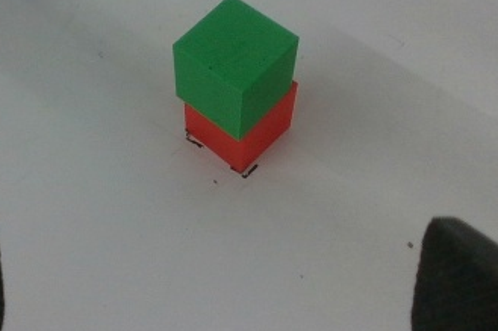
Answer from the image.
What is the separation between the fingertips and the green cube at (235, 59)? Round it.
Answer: 26 cm.
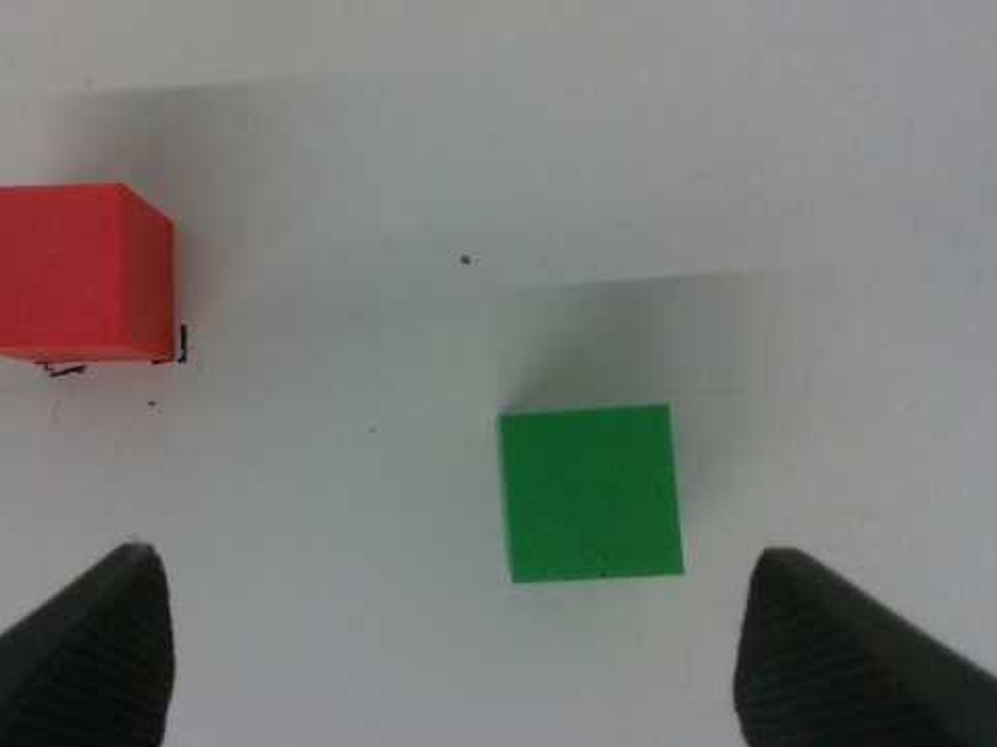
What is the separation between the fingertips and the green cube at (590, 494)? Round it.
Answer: 16 cm.
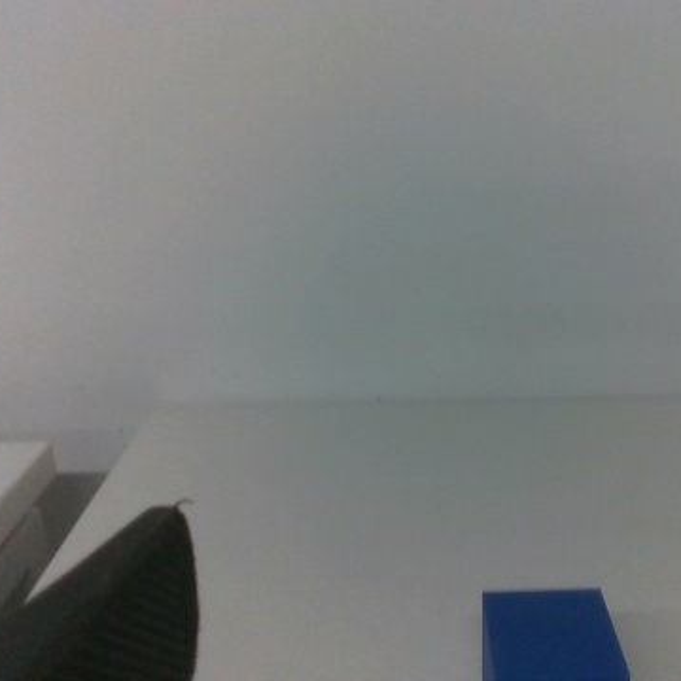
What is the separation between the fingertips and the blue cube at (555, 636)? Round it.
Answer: 24 cm.
